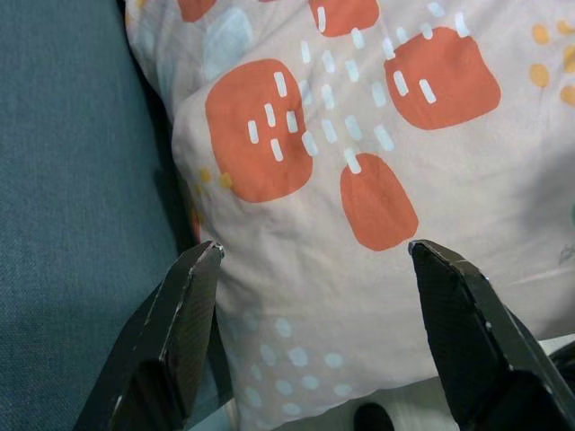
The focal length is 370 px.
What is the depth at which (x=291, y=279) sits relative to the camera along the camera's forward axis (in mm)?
232

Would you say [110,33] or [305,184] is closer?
[305,184]

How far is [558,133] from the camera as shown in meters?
0.221

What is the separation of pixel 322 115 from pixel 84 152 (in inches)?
5.89

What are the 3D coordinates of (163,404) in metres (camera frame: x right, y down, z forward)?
(-0.026, 0.038, 0.073)

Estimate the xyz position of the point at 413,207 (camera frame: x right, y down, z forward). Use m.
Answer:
(0.072, -0.004, 0.219)

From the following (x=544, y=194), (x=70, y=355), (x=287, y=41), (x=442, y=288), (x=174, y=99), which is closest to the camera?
(x=442, y=288)

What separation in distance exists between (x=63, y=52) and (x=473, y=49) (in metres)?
0.264

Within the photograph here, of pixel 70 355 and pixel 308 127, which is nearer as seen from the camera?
pixel 70 355

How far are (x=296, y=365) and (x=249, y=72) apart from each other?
0.648 ft

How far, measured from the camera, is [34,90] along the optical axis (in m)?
0.192

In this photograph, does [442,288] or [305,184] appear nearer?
[442,288]

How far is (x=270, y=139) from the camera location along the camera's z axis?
23.9cm

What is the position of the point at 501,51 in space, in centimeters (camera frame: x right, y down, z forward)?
(13.3, -10.4, 23.3)

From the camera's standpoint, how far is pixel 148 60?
35.6cm

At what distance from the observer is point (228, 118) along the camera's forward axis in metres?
0.239

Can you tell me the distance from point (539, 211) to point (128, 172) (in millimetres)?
278

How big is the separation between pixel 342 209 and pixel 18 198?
0.536ft

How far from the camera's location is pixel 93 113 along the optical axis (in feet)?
0.822

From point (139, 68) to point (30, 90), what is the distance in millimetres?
214

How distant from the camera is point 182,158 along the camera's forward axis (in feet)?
0.833

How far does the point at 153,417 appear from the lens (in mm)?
71

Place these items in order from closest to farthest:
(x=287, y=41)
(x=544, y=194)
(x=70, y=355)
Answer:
(x=70, y=355) < (x=544, y=194) < (x=287, y=41)
